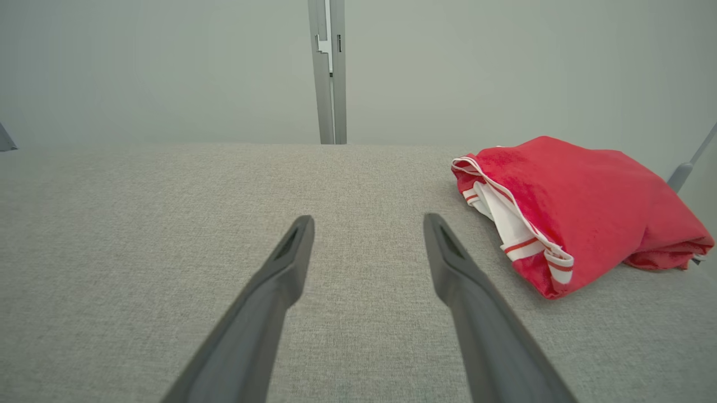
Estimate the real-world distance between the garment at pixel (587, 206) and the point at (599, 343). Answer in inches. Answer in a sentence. The direct distance between the garment at pixel (587, 206) and the point at (599, 343) works out to 4.1 in.
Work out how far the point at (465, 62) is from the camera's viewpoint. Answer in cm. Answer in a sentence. The distance between the lens and the point at (465, 62) is 63.1 cm.
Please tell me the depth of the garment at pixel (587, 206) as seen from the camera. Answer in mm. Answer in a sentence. From the viewpoint of this photo, the garment at pixel (587, 206) is 222 mm away.
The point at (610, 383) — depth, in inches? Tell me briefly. The point at (610, 383) sits 6.5 in from the camera.
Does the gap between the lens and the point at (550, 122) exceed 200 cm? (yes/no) no
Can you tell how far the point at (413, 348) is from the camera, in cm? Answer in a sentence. The camera is separated from the point at (413, 348) by 18.2 cm.
